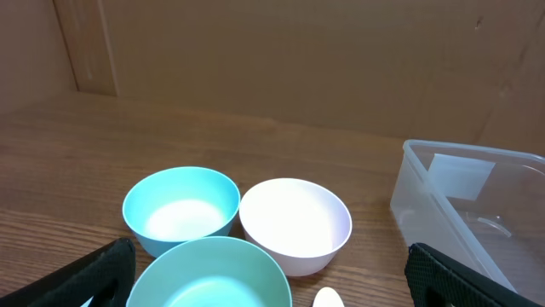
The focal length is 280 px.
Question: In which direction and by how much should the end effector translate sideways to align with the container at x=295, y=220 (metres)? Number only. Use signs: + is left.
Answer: -0.028

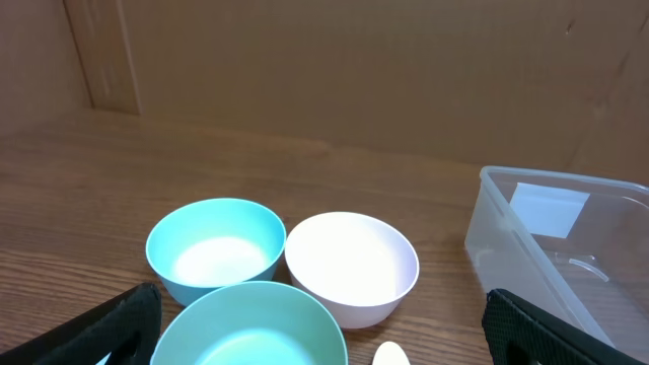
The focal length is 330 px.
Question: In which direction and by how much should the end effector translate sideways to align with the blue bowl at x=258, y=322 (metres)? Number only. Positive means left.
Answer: 0.052

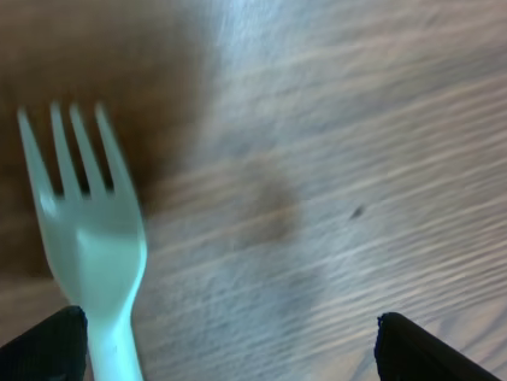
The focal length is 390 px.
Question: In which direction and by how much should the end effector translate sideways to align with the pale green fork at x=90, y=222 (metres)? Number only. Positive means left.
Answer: 0.036

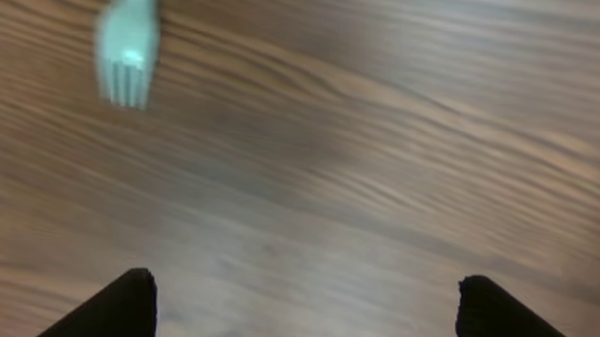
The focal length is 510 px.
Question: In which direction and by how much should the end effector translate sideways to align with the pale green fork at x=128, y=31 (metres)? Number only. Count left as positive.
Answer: 0.087

